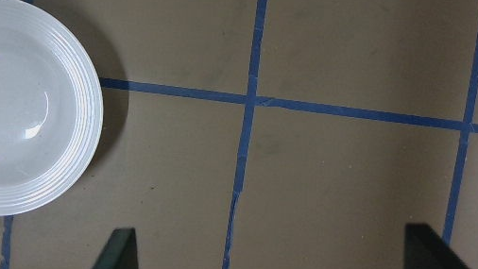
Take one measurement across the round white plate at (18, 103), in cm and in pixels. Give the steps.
Actual span ~ 21.6 cm
Edges: (17, 0), (17, 212)
Span in pixels = 212 - 0 = 212 px
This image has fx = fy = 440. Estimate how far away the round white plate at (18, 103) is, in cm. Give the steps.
Distance = focal length * actual span / span in pixels = 440 * 21.6 / 212 = 44.8 cm
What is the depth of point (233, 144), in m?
0.477
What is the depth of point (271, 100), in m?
0.473
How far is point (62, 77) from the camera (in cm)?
45.0
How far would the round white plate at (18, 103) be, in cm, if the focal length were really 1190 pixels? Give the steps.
Distance = focal length * actual span / span in pixels = 1190 * 21.6 / 212 = 121.2 cm
